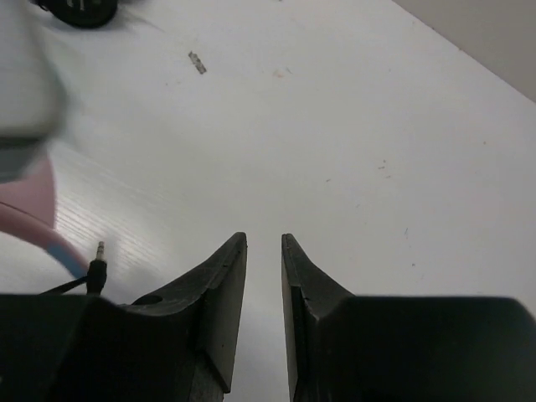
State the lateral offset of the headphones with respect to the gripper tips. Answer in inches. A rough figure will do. That's 7 inches to the left.
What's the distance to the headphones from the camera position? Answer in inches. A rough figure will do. Its depth is about 13 inches.
